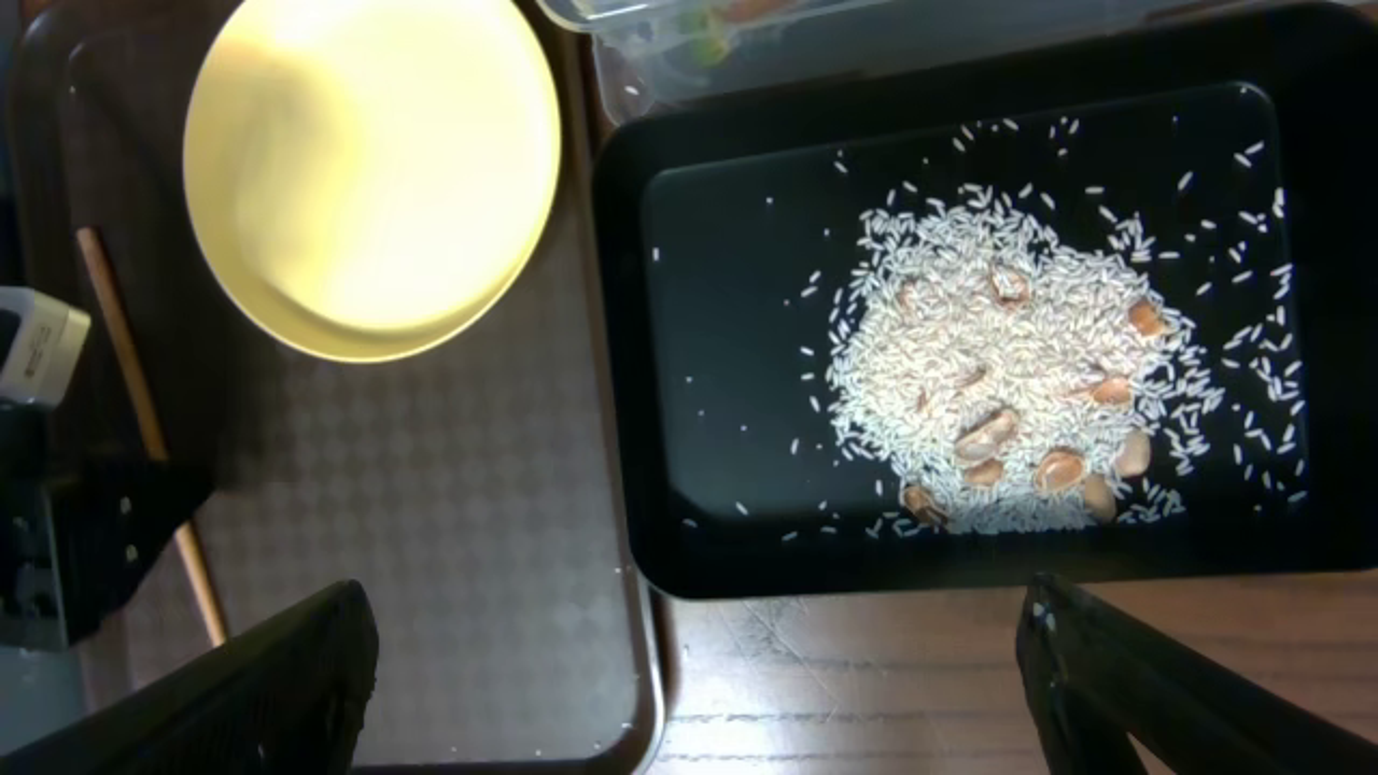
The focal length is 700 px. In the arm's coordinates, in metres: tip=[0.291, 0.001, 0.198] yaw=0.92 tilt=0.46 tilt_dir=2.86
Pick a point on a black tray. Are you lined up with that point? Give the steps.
Black tray: at (1284, 57)
Going straight down, the gripper lands at: (769, 468)
Error right in the image ~ 0.180 m
Error up in the image ~ 0.151 m
Image right, in the arm's axes = (cos(yaw), sin(yaw)) = (cos(0.92), sin(0.92)) = (0.606, 0.796)
Image up, in the arm's axes = (-sin(yaw), cos(yaw)) = (-0.796, 0.606)
Move = error right * image right + error up * image up = 0.180 * (0.606, 0.796) + 0.151 * (-0.796, 0.606) = (-0.011, 0.235) m
New position = tip + move = (0.291, 0.001) + (-0.011, 0.235) = (0.280, 0.236) m
Distance to move = sqrt((-0.011)**2 + 0.235**2) = 0.235 m
Lined up (within 0.02 m)? 0.235 >= 0.02, so no
